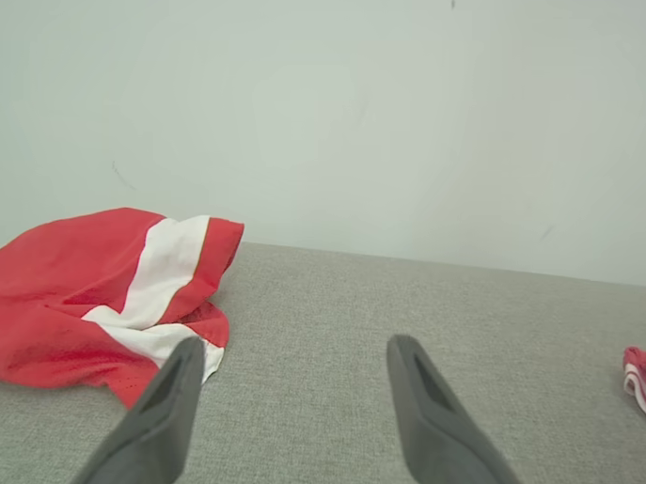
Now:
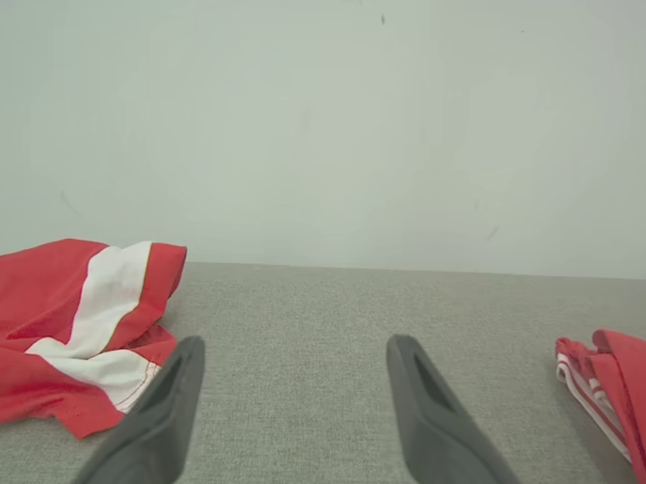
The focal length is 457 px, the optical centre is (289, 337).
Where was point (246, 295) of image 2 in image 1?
[297, 278]
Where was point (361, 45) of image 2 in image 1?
[431, 27]
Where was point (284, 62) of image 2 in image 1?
[348, 41]
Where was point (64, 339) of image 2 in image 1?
[118, 309]
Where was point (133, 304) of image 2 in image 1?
[188, 278]
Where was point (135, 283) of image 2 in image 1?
[191, 257]
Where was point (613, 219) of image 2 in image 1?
out of view
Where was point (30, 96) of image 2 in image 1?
[89, 62]
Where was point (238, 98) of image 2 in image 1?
[298, 76]
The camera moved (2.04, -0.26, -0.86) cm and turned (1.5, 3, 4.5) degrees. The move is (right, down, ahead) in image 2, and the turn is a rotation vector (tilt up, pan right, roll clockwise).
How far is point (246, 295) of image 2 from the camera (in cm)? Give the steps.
Match in image 1: (297, 278)
Lens distortion: small
Without the rotation = (297, 278) rotated by (-1.5, -3, -4.5) degrees = (269, 291)
Shift in x = 269 - 246 = 23 px
Pixels from centre = 269 - 289 = -20 px
Depth = (focal length × move right - pixels from centre × move ahead) / shift = (457 × 2.04 - (-20) × (-0.86)) / 23 = (932.28 - 17.2) / 23 = 915.08 / 23 = 39.8 cm
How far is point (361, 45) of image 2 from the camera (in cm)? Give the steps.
Match in image 1: (431, 27)
Lens distortion: small
Without the rotation = (431, 27) rotated by (-1.5, -3, -4.5) degrees = (380, 39)
Shift in x = 380 - 361 = 19 px
Pixels from centre = 380 - 289 = 91 px
Depth = (focal length × move right - pixels from centre × move ahead) / shift = (457 × 2.04 - 91 × (-0.86)) / 19 = (932.28 - (-78.26)) / 19 = 1010.54 / 19 = 53.2 cm
